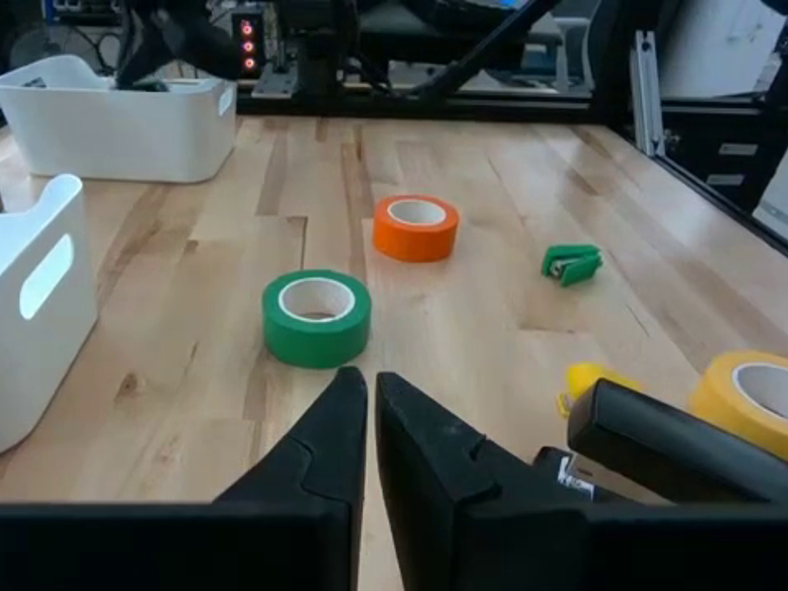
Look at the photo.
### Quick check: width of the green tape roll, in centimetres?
Something like 5.7 centimeters.

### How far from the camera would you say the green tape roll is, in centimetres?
Approximately 31.7 centimeters.

